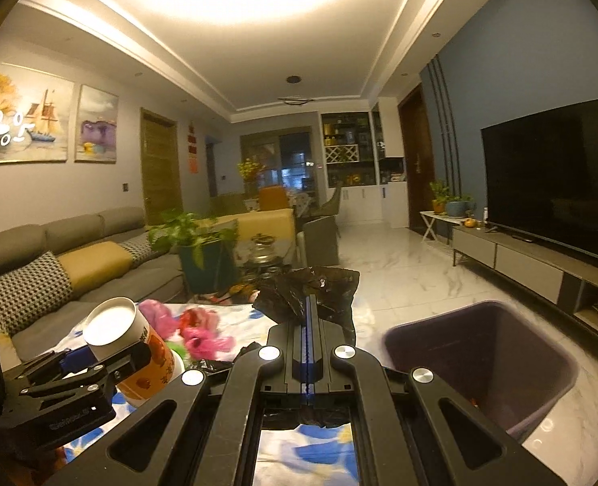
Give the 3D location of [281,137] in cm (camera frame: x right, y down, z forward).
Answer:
(-37.6, -221.9, 491.7)

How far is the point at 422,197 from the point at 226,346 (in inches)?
156.48

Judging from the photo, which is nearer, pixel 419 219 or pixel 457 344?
pixel 457 344

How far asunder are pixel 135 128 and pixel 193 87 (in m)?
1.215

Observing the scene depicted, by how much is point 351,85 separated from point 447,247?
3197mm

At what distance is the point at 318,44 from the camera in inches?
92.67

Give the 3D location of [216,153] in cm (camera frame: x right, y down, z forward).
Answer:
(-184.4, -198.7, 509.1)

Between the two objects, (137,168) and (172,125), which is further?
(172,125)

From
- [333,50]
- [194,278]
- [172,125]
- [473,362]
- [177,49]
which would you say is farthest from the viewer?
[172,125]

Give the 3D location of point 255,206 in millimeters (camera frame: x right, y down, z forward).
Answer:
(-623, -524, 3537)

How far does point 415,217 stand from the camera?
13.063ft

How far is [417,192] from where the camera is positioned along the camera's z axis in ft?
12.492

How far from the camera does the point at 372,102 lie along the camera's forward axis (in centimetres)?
419.7

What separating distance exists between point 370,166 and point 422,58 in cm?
268.6

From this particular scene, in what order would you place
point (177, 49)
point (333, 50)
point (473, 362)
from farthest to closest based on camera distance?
point (333, 50)
point (177, 49)
point (473, 362)

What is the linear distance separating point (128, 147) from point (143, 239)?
1217mm

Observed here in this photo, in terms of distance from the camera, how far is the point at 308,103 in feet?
14.999

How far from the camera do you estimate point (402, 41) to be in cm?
210.1

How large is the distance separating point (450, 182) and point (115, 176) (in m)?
3.820

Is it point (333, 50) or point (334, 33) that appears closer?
point (334, 33)

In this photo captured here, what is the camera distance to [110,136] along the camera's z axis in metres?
1.857

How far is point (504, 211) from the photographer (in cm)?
148.0

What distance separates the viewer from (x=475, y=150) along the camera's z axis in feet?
6.349
